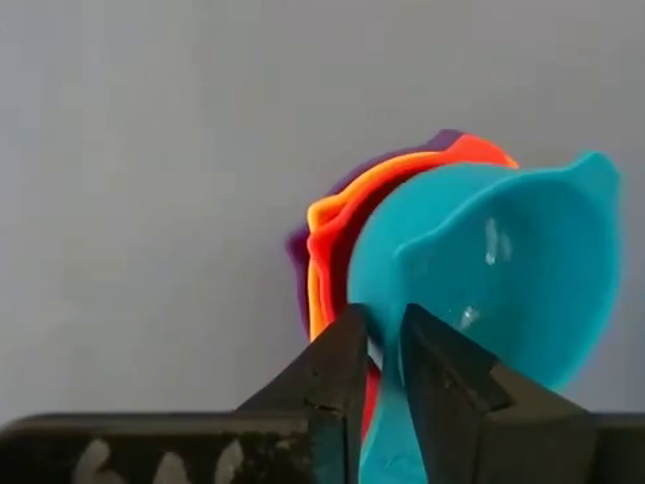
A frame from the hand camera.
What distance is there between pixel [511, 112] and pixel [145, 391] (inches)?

approx. 8 inches

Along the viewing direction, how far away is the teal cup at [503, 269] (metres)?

approx. 0.12 metres

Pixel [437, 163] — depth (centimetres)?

approx. 12 centimetres

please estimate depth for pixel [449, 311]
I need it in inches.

approx. 5 inches

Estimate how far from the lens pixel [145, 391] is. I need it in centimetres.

approx. 18 centimetres

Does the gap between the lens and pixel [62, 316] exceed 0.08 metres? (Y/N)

Y

